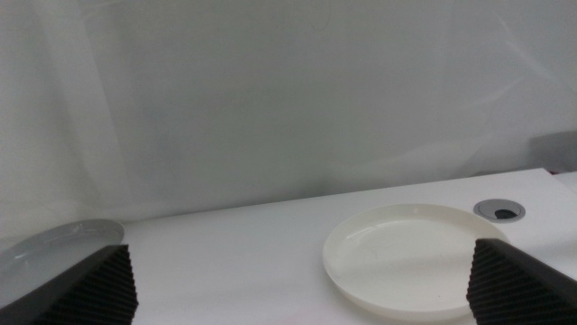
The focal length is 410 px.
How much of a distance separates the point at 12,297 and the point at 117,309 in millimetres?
495

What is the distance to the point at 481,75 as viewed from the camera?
580mm

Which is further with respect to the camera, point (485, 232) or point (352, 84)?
point (352, 84)

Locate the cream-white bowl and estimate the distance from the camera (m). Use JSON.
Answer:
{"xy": [407, 258], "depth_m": 0.433}

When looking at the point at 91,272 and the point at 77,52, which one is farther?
the point at 77,52

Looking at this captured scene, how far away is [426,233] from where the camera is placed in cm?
46.9

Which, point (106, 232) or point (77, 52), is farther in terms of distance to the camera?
point (106, 232)

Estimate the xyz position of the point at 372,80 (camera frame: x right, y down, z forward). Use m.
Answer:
(0.117, -0.113, 0.570)

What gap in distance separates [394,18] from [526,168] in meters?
0.32

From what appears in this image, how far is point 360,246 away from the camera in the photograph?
46.6 centimetres

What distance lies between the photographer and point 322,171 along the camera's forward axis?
62.1 cm

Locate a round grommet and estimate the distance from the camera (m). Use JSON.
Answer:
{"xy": [500, 210], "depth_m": 0.495}

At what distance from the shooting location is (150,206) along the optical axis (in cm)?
63.3

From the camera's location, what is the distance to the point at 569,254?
0.41 m

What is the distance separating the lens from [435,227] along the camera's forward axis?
1.564 ft

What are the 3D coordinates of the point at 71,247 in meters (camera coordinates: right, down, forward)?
(-0.312, 0.124, 0.589)

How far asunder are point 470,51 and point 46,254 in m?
0.66

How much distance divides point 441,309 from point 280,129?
0.33 m

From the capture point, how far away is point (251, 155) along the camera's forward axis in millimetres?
607
